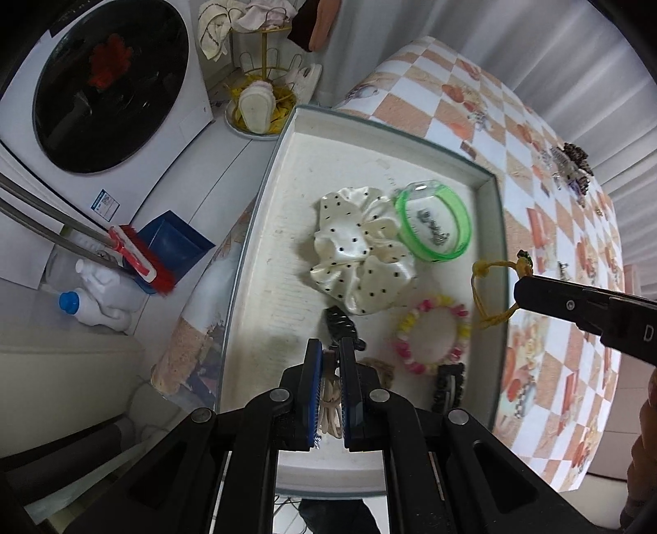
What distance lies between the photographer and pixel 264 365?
0.546 feet

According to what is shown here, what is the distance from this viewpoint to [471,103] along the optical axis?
0.290 m

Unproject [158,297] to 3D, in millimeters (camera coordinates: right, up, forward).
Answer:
(-558, -54, 681)

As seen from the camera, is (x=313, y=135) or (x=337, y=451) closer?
(x=337, y=451)

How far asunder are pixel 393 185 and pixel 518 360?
22.5cm

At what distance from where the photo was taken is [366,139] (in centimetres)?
20.6

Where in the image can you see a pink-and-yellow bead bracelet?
(430, 332)

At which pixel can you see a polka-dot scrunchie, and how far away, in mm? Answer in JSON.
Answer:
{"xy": [361, 246], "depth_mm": 154}

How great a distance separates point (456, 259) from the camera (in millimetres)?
210

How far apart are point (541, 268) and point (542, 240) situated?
0.045m

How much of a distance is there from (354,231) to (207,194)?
2.606ft

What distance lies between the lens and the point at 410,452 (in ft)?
0.174

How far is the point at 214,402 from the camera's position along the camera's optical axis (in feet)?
0.524

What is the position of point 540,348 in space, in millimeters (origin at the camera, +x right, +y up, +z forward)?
(251, -82, 218)

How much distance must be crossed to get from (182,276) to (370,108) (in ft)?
2.307

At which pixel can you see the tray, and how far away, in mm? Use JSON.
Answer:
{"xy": [263, 230], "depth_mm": 185}

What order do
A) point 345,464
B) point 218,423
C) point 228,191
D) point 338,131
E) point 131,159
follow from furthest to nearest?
point 228,191 → point 131,159 → point 338,131 → point 345,464 → point 218,423

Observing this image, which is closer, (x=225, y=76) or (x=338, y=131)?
(x=338, y=131)

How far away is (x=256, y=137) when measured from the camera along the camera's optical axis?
0.812 m

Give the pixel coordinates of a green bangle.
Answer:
(435, 223)

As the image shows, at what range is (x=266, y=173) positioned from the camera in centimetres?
16.1
